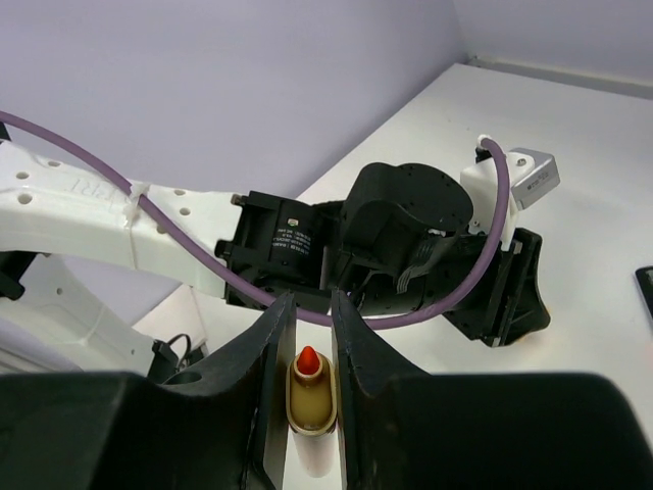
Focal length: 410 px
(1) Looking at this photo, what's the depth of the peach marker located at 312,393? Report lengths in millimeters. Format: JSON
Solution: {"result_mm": 106}
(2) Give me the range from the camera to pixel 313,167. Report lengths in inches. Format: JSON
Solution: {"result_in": 31.7}
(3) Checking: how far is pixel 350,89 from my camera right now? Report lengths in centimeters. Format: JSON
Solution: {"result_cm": 75.8}
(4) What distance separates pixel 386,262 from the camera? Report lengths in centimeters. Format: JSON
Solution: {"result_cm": 25.3}
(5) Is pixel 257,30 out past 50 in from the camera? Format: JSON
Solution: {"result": false}
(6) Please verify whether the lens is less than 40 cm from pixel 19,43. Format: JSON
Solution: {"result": false}
